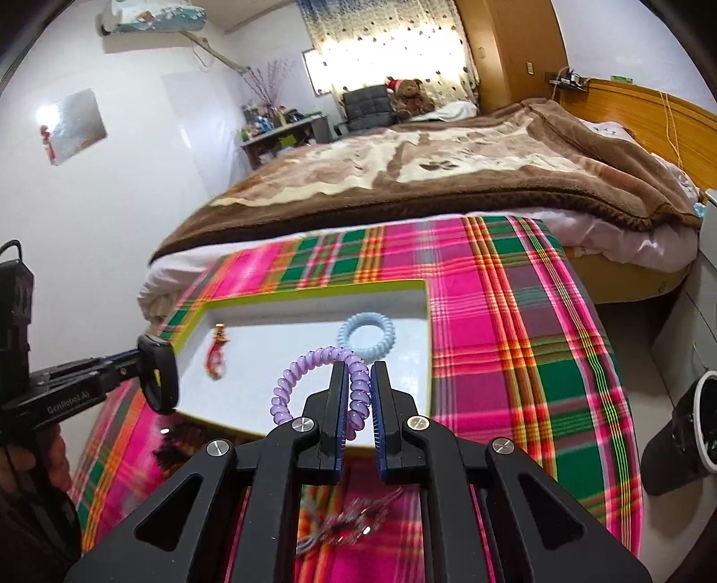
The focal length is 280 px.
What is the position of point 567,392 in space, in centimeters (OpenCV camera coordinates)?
(15.7, 6.8, 15.2)

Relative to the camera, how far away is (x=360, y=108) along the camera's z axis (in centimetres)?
201.0

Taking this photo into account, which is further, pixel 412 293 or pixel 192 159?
pixel 192 159

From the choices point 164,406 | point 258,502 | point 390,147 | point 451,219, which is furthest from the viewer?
point 390,147

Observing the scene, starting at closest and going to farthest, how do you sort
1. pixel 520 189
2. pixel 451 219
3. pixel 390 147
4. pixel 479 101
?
pixel 451 219, pixel 520 189, pixel 390 147, pixel 479 101

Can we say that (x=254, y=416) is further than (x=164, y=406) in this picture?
Yes

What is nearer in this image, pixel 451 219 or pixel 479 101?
pixel 451 219

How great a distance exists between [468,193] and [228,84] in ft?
8.763

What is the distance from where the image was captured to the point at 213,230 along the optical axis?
0.656m

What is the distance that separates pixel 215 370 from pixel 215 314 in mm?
93

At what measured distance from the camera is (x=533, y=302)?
0.223 m

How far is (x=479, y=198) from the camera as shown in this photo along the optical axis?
447mm

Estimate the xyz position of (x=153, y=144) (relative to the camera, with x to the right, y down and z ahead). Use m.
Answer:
(-1.308, -1.007, 1.194)

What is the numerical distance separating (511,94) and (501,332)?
189.6cm

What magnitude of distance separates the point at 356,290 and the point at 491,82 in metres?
2.237

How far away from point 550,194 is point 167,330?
70.4cm

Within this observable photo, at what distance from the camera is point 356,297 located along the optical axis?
0.268 meters

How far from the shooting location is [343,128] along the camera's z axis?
2.166 meters

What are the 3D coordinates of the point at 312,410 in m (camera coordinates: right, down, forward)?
(-0.015, 0.037, 0.088)

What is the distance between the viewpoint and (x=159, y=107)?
3.785ft

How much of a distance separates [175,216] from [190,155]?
0.506 meters

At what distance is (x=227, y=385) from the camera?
0.811 feet

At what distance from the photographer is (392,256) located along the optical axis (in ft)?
1.118
